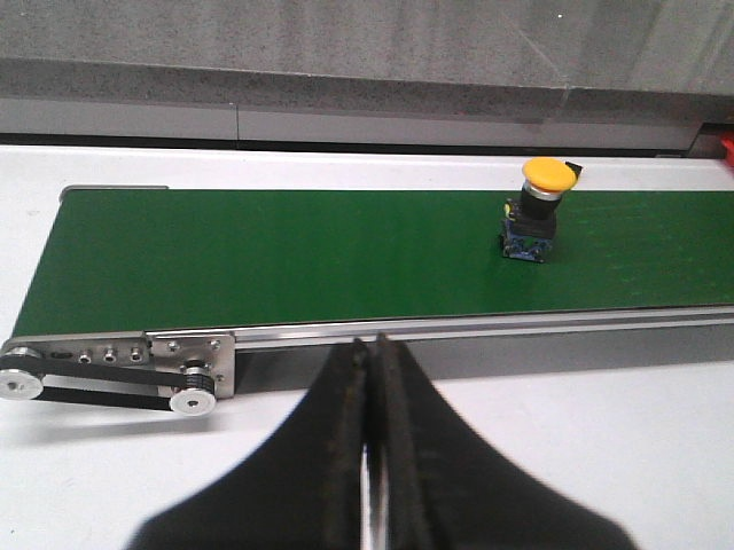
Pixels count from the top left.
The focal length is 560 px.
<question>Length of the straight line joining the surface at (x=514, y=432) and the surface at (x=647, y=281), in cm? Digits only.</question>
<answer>15.7</answer>
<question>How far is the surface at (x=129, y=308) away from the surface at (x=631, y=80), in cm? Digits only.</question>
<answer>61.9</answer>
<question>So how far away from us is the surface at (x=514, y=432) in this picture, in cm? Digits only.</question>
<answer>40.6</answer>
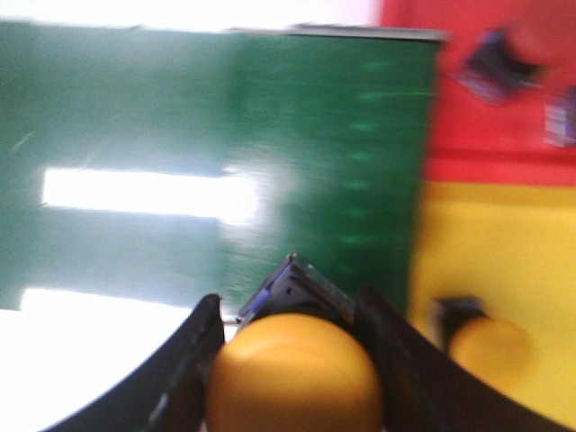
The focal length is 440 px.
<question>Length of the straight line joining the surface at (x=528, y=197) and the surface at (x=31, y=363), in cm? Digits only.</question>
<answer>34.6</answer>
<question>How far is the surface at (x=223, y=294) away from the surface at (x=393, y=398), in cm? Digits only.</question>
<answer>16.0</answer>
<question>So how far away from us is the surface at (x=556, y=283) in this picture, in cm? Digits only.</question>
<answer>29.0</answer>
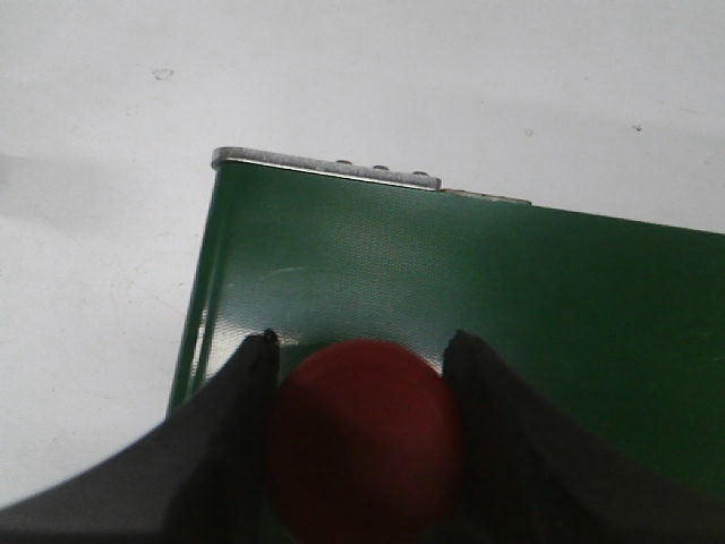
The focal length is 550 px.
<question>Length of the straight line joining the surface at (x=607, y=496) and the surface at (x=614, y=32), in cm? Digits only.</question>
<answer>28.7</answer>
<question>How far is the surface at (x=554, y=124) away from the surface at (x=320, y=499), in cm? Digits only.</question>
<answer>23.2</answer>
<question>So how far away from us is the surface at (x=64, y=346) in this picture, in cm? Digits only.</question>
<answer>24.3</answer>
